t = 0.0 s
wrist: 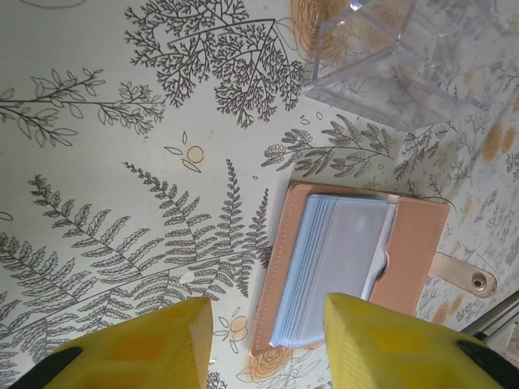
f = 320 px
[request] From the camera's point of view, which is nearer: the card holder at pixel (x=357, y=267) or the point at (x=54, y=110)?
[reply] The point at (x=54, y=110)
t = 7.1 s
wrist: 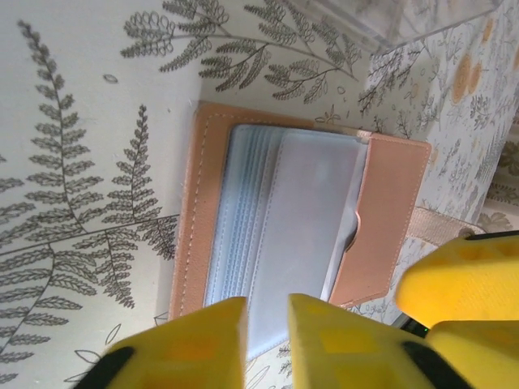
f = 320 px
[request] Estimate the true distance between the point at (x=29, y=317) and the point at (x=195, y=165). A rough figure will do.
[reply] About 6 cm
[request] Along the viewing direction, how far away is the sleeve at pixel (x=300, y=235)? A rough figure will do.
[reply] About 13 cm
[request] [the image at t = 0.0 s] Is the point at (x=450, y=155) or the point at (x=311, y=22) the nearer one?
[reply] The point at (x=311, y=22)
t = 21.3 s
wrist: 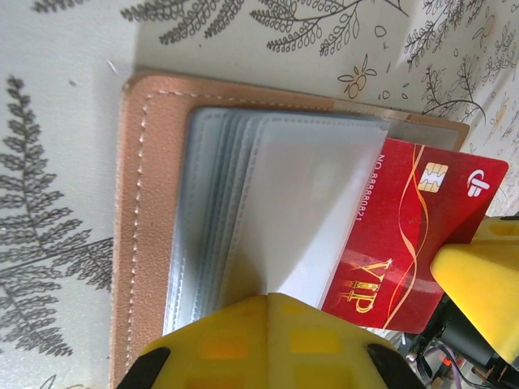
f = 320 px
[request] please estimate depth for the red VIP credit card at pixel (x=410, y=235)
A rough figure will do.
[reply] About 12 cm
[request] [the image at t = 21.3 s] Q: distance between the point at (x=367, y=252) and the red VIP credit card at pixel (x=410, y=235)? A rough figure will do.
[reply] About 2 cm
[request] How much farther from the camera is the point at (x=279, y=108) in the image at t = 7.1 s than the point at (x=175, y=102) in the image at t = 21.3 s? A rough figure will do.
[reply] 6 cm
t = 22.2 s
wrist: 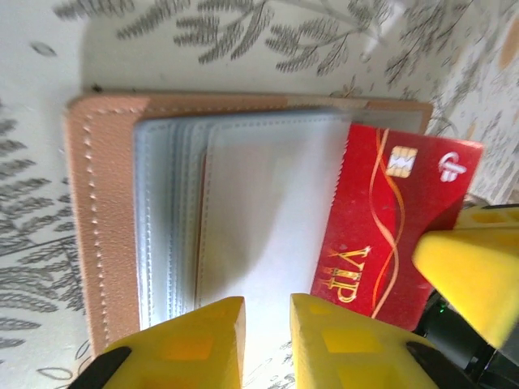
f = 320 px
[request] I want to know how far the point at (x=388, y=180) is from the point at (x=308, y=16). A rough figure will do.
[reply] About 7 cm
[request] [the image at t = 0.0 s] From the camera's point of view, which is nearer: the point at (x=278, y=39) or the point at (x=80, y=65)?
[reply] The point at (x=80, y=65)
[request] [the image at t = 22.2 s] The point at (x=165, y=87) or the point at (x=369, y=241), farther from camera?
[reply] The point at (x=369, y=241)
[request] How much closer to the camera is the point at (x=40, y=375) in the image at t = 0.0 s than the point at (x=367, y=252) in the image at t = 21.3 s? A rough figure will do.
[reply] 7 cm
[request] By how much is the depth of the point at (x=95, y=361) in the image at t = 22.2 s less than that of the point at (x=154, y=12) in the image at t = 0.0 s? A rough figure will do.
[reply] 5 cm
